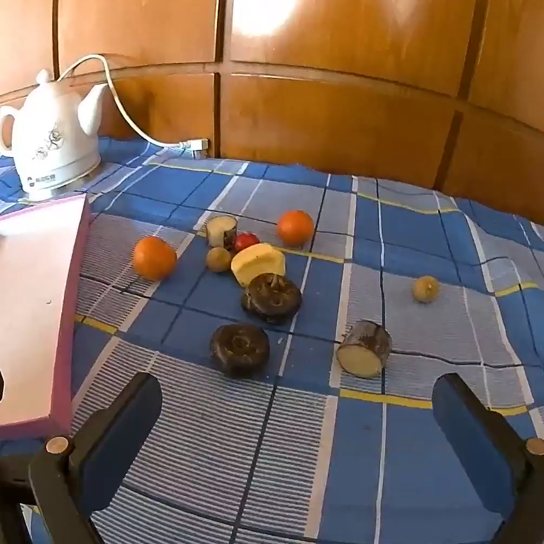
Question: Determine whether the cut stub seen at [364, 351] is narrower than 2 cm. Return a boolean.
Answer: false

Question: Which object has the greater depth, the red fruit seen at [244, 239] or the cut stub seen at [364, 351]?
Answer: the red fruit

Question: Depth check: which is nearer the camera, the white kettle or the small yellow fruit seen at [427, 287]?
Answer: the small yellow fruit

